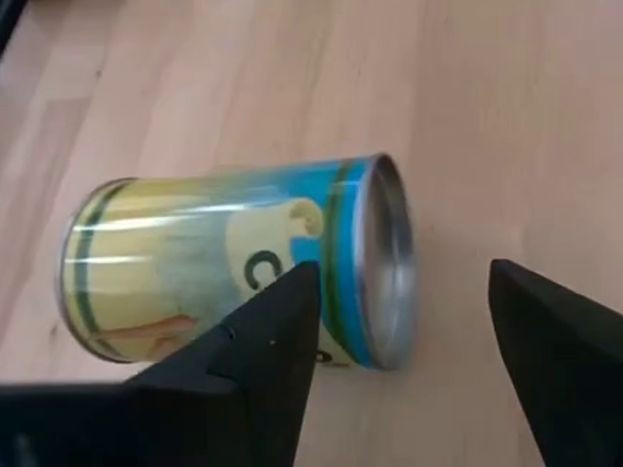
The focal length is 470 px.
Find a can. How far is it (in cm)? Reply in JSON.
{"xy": [181, 245], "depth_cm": 13.6}
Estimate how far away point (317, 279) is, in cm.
9.7
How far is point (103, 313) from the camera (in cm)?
14.1
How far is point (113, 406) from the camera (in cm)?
3.5
